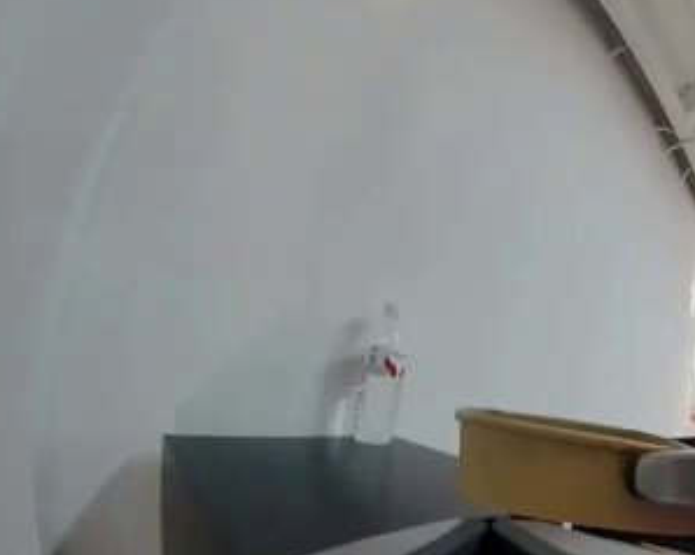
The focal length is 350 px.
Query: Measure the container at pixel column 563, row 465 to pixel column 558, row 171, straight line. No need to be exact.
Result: around 1040 mm
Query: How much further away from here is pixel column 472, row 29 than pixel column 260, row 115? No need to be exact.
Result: around 242 mm
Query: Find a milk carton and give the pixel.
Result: not in view
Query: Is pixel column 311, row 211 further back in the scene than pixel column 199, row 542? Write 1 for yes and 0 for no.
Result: 1
